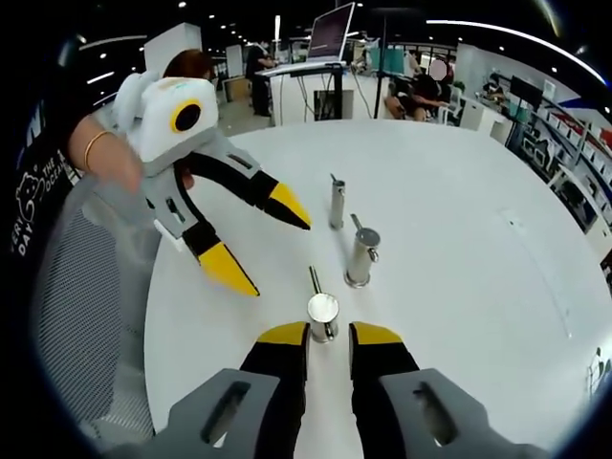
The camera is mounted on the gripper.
Operator: More than 3 inches between the camera and the spot at 166,294? (Y/N)
Robot: Y
Operator: More than 20 inches between the camera and the spot at 329,210? (Y/N)
Robot: N
Operator: More than 5 inches between the camera and the spot at 426,280? (Y/N)
Robot: Y
Operator: More than 40 inches between the camera and the spot at 420,95? (Y/N)
Robot: Y
Operator: More than 20 inches between the camera and the spot at 309,199? (Y/N)
Robot: N
Operator: More than 46 inches between the camera and the spot at 440,79? (Y/N)
Robot: Y
Operator: Camera-to-spot at 482,271 range? (Unit: inches)
Robot: 7.8
